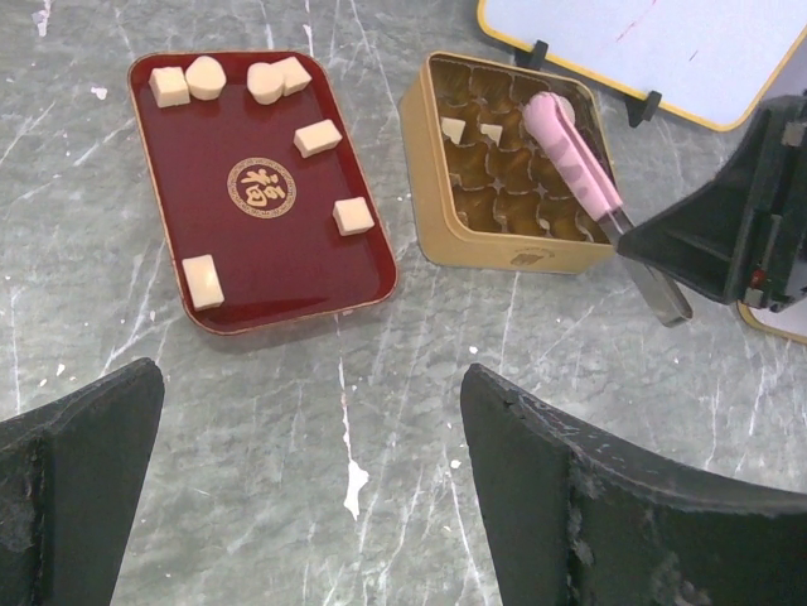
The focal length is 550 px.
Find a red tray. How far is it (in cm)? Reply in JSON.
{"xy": [300, 272], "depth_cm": 42.4}
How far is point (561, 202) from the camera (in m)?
0.472
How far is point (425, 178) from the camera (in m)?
0.464
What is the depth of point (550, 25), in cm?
56.0
